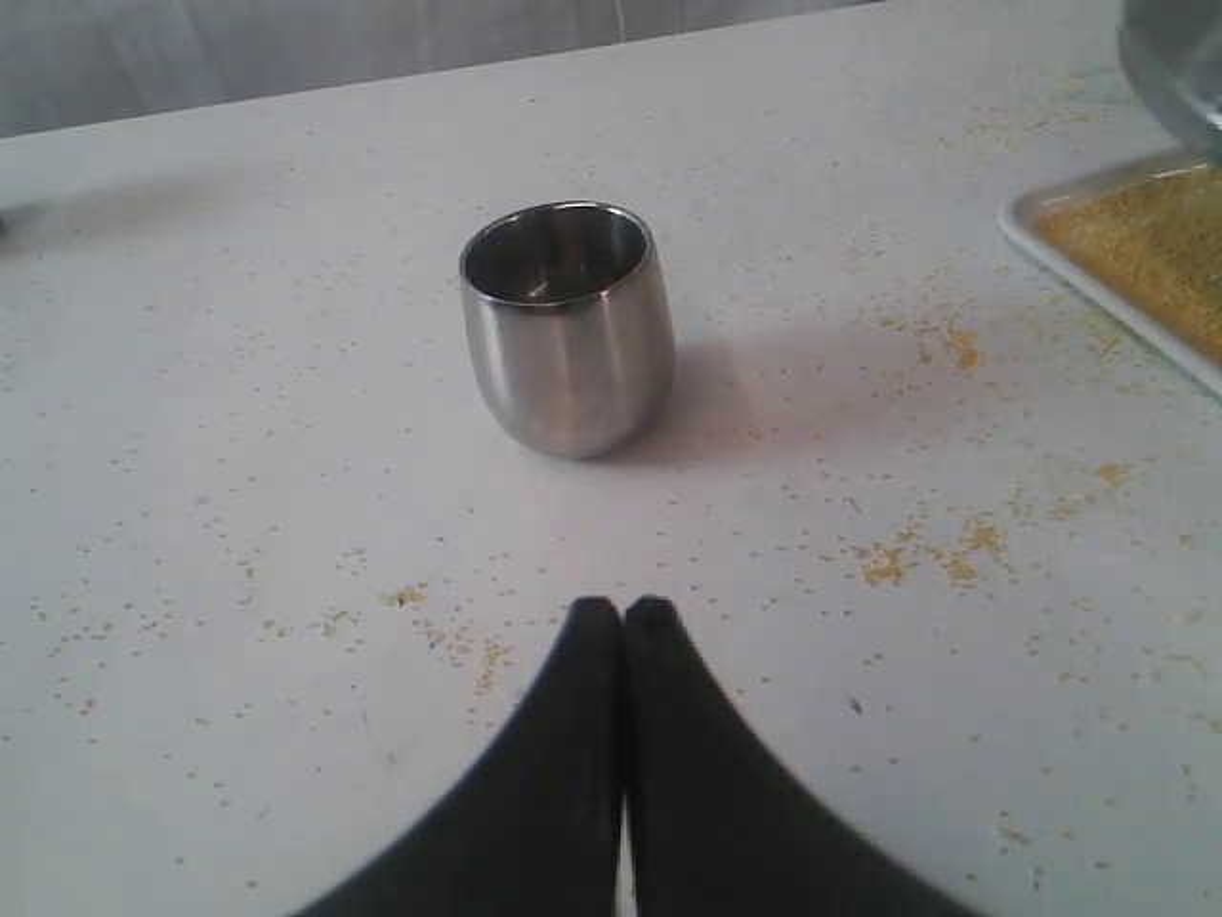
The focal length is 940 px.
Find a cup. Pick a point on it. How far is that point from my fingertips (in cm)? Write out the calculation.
Where the fingertips would meet: pixel (620, 667), depth ≈ 12.0 cm
Cup: pixel (569, 325), depth ≈ 30.5 cm
Ahead = object depth - fingertip depth = 30.5 - 12.0 = 18.5 cm
Right of the fingertips ≈ -1.4 cm
Down from the fingertips ≈ -6.1 cm
Distance = sqrt(ahead^2 + right^2 + down^2) = sqrt(18.5^2 + (-1.4)^2 + (-6.1)^2) = 19.5 cm
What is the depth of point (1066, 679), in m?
0.27
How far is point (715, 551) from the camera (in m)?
0.31
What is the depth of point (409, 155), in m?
0.57
